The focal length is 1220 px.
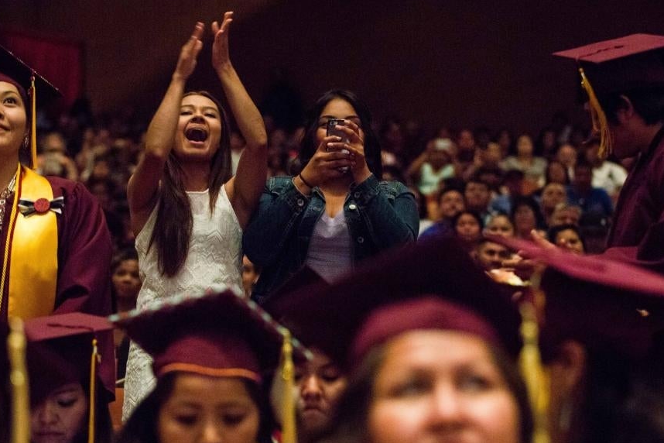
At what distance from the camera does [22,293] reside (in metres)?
4.11

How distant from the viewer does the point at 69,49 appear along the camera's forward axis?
16657 millimetres

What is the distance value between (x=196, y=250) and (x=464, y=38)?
12.8 meters

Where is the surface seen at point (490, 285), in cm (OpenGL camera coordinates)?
(30, -12, -232)

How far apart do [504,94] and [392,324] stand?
14410 millimetres

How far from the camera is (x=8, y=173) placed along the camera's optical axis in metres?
4.29

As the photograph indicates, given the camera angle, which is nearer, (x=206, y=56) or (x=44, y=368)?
(x=44, y=368)

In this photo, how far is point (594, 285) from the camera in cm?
249

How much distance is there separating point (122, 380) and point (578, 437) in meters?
2.90

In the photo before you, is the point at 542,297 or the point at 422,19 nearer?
the point at 542,297

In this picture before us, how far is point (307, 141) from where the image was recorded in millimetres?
4189

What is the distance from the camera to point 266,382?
2.95 meters

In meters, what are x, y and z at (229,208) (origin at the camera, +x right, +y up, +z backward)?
(-0.35, 0.04, -4.11)

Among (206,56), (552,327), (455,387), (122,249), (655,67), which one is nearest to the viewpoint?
(455,387)

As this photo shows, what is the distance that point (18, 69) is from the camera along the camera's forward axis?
4.36 m

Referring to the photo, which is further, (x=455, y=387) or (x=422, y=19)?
(x=422, y=19)

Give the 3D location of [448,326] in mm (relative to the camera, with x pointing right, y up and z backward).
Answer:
(211, -190, -2205)

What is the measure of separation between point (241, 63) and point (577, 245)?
429 inches

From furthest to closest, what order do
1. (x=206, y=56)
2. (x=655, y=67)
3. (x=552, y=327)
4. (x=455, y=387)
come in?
(x=206, y=56)
(x=655, y=67)
(x=552, y=327)
(x=455, y=387)

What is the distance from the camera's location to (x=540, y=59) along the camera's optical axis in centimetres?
1617

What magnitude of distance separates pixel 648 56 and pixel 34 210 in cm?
212

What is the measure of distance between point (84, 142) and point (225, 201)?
29.5 ft

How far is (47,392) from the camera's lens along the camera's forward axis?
266 centimetres
